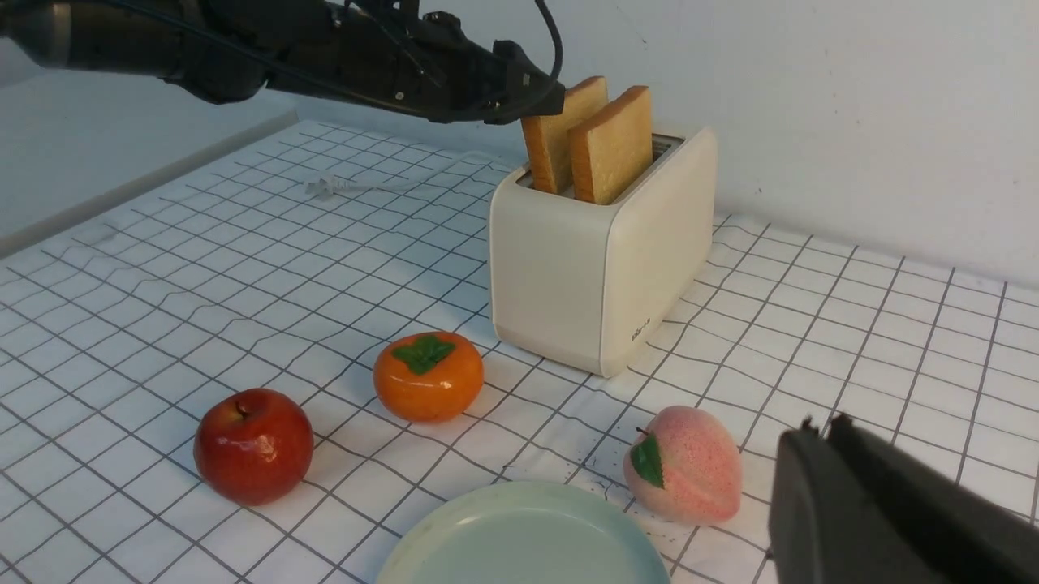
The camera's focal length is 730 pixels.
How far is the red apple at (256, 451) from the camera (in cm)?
51.2
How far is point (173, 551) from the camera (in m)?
0.509
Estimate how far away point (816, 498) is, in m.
0.089
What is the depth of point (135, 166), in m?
1.044
